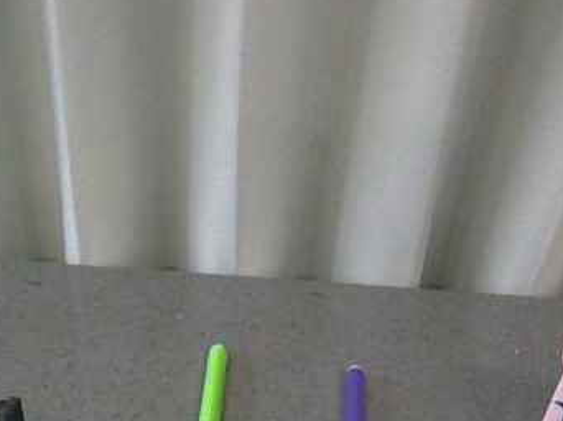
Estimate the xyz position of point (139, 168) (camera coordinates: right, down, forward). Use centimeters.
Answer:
(-13.9, -4.0, 64.0)

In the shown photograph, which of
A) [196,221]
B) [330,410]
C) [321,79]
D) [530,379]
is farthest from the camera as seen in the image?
[196,221]

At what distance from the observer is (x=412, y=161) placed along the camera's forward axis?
2.041 ft

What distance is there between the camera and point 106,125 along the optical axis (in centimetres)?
60.7

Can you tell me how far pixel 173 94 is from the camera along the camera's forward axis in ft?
2.02

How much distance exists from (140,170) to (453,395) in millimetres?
353

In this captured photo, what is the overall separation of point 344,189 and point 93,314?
0.890ft

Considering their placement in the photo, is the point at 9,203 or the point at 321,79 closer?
the point at 321,79

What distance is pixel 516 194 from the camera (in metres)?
0.66

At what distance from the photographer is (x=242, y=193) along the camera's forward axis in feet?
2.06

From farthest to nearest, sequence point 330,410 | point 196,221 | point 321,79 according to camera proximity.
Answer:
point 196,221, point 321,79, point 330,410

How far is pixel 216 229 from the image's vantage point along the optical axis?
650mm

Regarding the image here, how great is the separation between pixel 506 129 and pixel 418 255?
0.14 m

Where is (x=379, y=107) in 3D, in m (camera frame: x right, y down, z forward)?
(0.087, -0.091, 0.612)

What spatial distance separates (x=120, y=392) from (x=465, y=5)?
0.41 meters

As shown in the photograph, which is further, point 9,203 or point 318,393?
point 9,203

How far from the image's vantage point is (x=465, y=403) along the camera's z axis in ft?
1.72

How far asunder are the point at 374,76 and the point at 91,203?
0.29m

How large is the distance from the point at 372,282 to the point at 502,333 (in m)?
0.14

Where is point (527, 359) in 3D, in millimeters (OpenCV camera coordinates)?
(218, 133, 590)

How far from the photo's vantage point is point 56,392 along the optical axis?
0.49 meters

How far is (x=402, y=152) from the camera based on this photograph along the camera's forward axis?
62.0cm

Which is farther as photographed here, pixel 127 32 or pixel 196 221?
pixel 196 221
